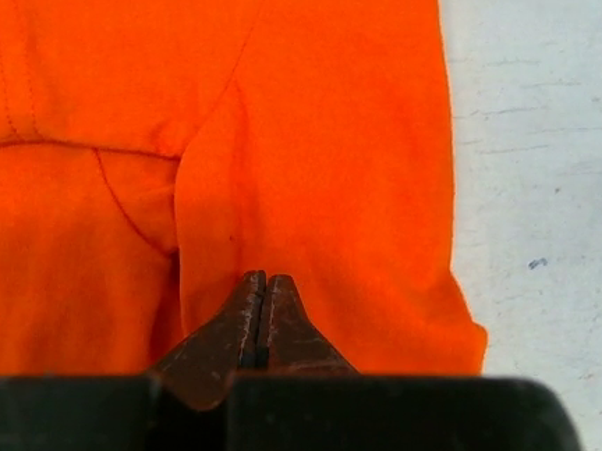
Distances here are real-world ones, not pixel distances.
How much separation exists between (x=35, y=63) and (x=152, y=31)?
35mm

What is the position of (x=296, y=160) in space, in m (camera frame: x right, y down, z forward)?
(-0.001, -0.019, 0.165)

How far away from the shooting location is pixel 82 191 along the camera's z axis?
159 mm

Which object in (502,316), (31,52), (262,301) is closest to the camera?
(262,301)

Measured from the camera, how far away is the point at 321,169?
0.543 ft

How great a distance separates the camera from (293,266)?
0.163m

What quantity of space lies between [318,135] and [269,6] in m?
0.044

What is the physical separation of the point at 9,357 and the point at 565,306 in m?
0.183

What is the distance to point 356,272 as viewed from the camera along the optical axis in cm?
16.3

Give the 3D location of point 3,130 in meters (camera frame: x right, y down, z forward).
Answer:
(-0.085, -0.027, 0.154)

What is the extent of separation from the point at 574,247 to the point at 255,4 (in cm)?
13.9

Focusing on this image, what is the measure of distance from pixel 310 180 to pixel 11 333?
0.316 feet

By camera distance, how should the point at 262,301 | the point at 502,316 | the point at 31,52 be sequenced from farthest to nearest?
1. the point at 502,316
2. the point at 31,52
3. the point at 262,301

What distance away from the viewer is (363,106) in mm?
171

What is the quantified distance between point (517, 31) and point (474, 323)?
0.106m

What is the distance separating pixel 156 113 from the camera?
0.531 feet

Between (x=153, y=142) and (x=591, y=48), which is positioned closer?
(x=153, y=142)

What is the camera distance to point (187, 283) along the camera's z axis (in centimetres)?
16.0

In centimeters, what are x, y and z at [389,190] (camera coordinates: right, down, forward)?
(2.7, -1.1, 16.9)

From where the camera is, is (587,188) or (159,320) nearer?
(159,320)

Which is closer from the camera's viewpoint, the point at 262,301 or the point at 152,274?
the point at 262,301

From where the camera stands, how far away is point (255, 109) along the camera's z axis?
16.5cm

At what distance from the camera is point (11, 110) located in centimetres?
15.3
